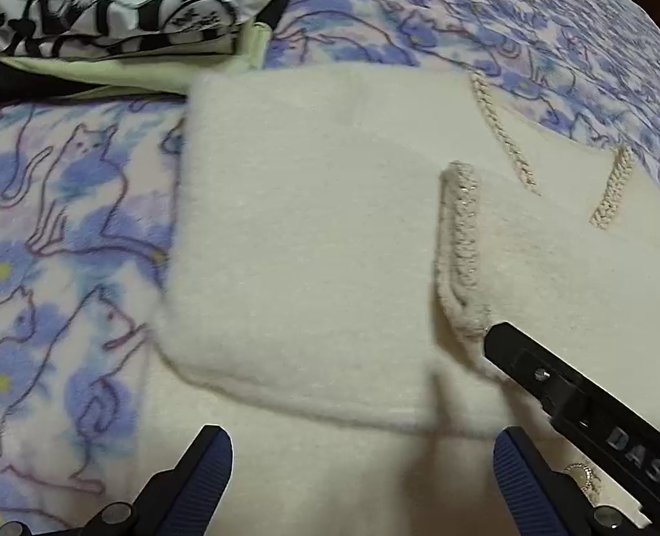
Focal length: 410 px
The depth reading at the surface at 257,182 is 9 inches.
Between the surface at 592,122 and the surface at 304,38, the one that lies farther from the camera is the surface at 592,122.
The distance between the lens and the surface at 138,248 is 9 inches.
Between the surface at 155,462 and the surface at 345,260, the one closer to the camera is the surface at 155,462.
